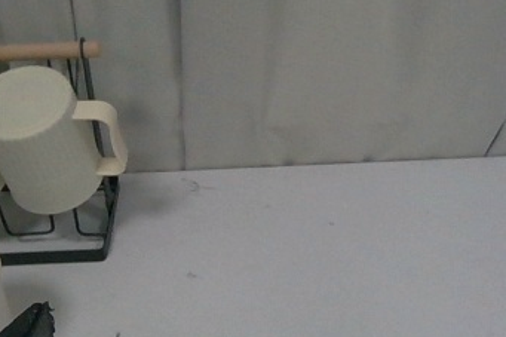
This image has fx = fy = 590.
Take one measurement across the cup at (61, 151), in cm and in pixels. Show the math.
Physical size ≈ 11.8 cm
Edges: (17, 68), (87, 198)
Size in the image = √((87 − 17)² + (198 − 68)²) = 148 px
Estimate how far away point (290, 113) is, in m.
0.616
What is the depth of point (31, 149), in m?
0.429
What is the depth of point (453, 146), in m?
0.654
